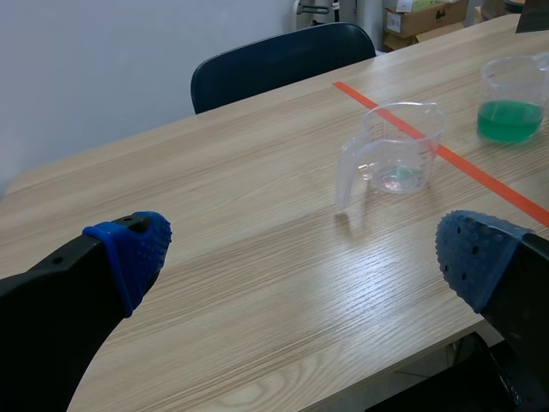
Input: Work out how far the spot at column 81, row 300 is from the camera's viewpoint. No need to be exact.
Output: About 8 cm.
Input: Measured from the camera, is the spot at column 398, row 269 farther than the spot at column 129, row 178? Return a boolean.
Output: False
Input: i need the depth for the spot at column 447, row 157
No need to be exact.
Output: About 46 cm.
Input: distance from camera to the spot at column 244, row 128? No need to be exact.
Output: About 62 cm.
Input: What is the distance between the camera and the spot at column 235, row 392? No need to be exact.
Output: About 28 cm.
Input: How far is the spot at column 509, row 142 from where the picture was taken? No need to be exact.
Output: About 45 cm.
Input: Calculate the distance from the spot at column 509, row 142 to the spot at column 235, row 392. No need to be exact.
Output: About 46 cm.
